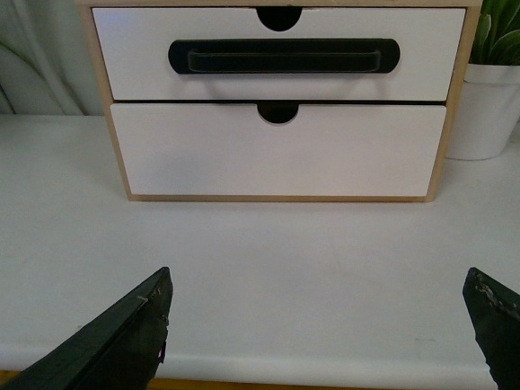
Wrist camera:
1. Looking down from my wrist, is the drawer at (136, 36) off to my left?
Yes
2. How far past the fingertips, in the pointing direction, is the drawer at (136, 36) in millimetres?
267 millimeters
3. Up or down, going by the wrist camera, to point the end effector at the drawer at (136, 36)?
Up
